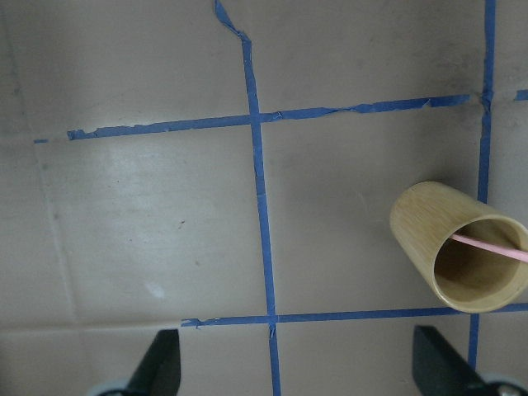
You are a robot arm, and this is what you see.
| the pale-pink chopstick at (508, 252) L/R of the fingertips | right |
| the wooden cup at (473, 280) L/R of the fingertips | right |
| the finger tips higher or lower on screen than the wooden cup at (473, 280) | lower |
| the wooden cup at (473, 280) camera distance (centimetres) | 34.4 |
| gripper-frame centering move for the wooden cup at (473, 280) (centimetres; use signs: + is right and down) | [17.6, 3.3] |
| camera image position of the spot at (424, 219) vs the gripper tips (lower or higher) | higher |
